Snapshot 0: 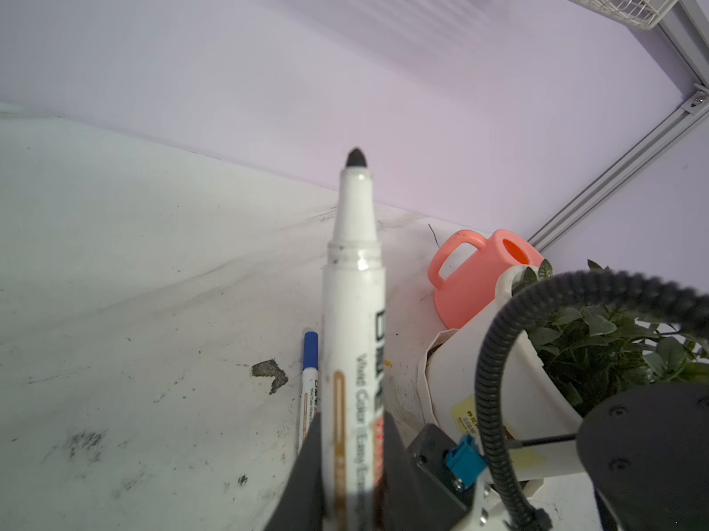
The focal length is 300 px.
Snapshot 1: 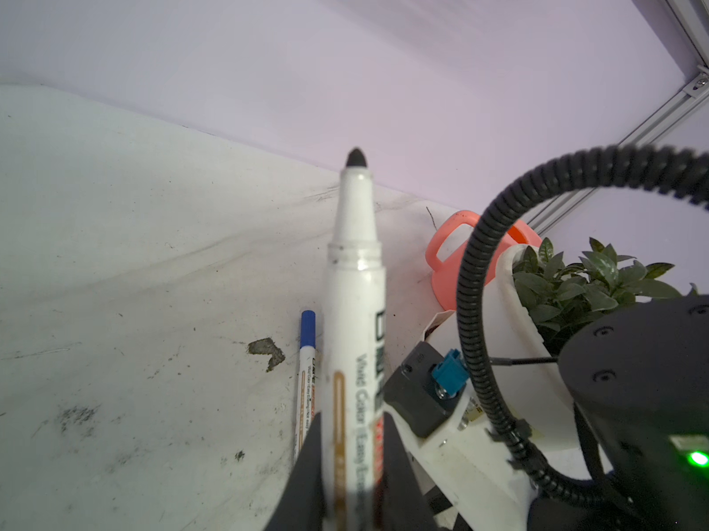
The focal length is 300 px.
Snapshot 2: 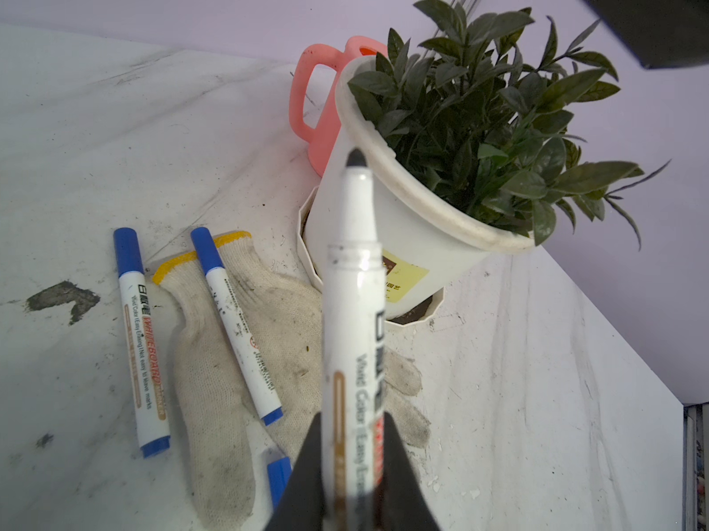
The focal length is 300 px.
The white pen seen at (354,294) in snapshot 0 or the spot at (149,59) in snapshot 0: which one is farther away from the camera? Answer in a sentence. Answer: For the white pen seen at (354,294) in snapshot 0 versus the spot at (149,59) in snapshot 0, the deeper object is the spot at (149,59) in snapshot 0.
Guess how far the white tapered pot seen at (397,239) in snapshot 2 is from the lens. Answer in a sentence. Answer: The camera is separated from the white tapered pot seen at (397,239) in snapshot 2 by 18.4 cm.
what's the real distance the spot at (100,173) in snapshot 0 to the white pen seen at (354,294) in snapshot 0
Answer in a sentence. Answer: Going straight from the spot at (100,173) in snapshot 0 to the white pen seen at (354,294) in snapshot 0 covers 36.6 cm.
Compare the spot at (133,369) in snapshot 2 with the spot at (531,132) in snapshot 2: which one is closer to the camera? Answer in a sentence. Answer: Between the spot at (133,369) in snapshot 2 and the spot at (531,132) in snapshot 2, the one more in the foreground is the spot at (531,132) in snapshot 2.
